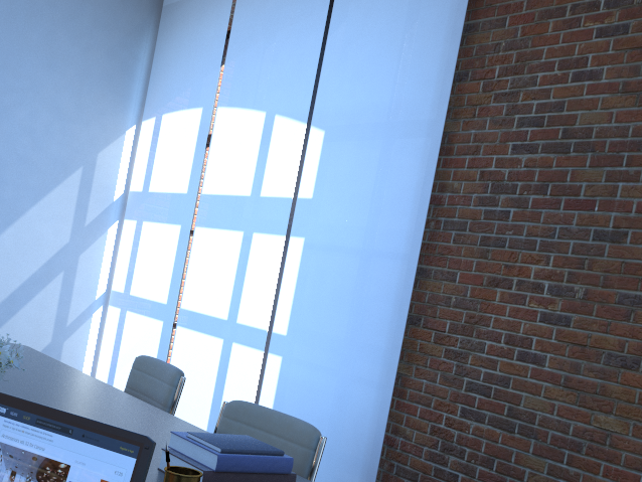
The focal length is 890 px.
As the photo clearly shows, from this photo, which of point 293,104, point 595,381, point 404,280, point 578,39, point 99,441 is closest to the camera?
point 99,441

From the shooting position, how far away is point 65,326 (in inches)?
299

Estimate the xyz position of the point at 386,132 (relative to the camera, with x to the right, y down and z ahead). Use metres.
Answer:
(0.37, -0.61, 5.14)

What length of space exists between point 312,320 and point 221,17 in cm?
279

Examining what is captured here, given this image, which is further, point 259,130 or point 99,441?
point 259,130

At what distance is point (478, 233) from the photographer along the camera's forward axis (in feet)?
14.9

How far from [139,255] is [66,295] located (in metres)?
0.78

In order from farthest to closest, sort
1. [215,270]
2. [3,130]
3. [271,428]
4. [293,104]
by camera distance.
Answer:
[3,130]
[215,270]
[293,104]
[271,428]

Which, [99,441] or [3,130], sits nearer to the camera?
[99,441]

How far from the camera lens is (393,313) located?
15.7 ft

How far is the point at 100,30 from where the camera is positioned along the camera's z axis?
7.64 metres

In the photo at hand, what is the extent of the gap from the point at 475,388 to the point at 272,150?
95.6 inches

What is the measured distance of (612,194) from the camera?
3952mm

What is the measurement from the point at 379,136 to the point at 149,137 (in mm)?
3039

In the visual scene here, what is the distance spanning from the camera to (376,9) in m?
5.43

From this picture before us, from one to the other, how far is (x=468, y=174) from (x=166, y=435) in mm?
2415

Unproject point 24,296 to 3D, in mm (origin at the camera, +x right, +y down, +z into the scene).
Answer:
(-2466, 459, 7357)

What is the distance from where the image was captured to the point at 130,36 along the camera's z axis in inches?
307

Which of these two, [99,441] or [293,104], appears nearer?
[99,441]

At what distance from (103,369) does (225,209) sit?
6.98 ft

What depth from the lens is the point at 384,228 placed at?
196 inches

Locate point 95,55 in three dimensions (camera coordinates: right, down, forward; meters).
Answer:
(-1.90, -1.55, 7.62)

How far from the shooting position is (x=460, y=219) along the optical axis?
4.65 meters
